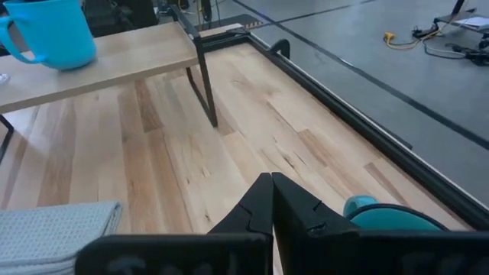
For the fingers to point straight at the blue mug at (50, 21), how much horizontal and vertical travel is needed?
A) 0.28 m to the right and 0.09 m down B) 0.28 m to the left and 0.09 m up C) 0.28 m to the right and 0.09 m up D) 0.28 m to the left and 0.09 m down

B

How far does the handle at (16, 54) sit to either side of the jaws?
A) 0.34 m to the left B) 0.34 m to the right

A

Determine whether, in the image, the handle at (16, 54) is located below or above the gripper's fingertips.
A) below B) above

B

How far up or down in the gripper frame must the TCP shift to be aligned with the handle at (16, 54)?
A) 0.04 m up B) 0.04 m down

A

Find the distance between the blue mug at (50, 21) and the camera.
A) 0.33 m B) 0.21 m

A

